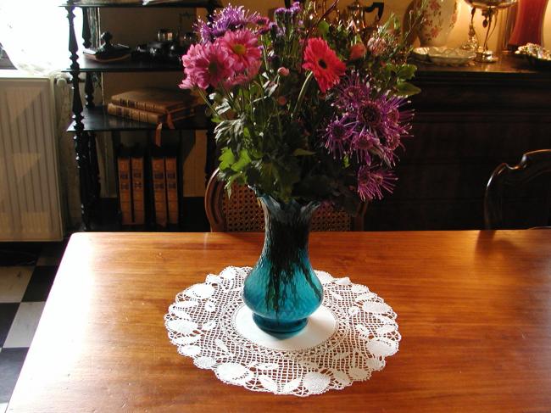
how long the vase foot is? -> 11 centimeters
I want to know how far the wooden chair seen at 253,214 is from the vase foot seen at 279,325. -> 60 centimeters
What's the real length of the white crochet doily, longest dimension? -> 48 centimeters
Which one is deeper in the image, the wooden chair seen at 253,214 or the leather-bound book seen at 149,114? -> The leather-bound book
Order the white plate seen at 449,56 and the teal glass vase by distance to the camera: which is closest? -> The teal glass vase
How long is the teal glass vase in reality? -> 27 centimeters
